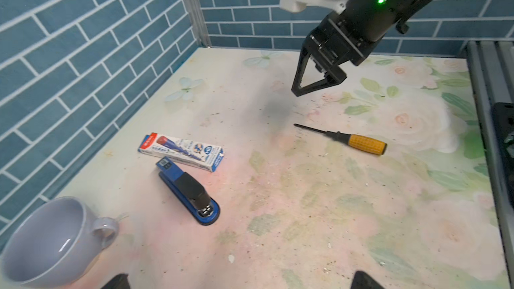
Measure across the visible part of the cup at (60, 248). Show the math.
Real size ≈ 12.2 cm
Edge pixels: (26, 218), (86, 271)
Apparent size = sqrt((86 - 26)^2 + (271 - 218)^2) = 80 px
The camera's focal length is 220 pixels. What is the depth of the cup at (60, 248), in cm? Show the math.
Depth = focal length * real size / apparent size = 220 * 12.2 / 80 = 33.5 cm
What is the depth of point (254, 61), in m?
0.667
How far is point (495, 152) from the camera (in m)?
0.336
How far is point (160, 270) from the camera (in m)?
0.330
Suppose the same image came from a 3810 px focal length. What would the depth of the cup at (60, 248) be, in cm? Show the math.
Depth = focal length * real size / apparent size = 3810 * 12.2 / 80 = 581.0 cm
